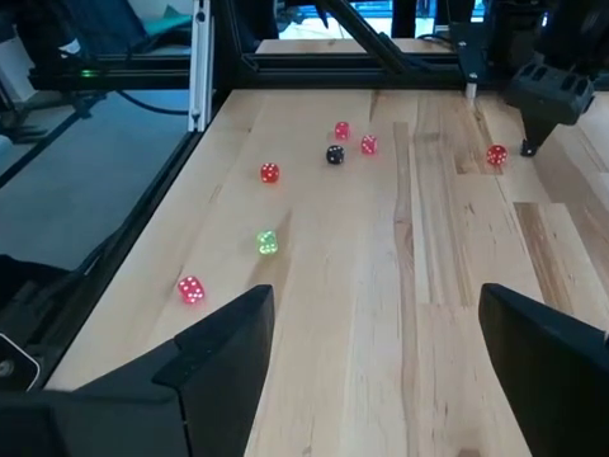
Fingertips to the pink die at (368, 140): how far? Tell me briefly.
Estimated at 32.3 cm.
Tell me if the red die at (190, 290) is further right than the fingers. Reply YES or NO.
NO.
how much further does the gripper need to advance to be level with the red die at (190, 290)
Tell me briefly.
15.5 cm from the fingertips.
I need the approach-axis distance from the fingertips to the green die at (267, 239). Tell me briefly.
20.1 cm in the pointing direction.
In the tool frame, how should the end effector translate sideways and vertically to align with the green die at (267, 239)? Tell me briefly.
Move 7.1 cm left and 6.5 cm down.
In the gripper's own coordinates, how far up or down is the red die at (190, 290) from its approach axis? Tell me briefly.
Move the gripper 8.5 cm down.
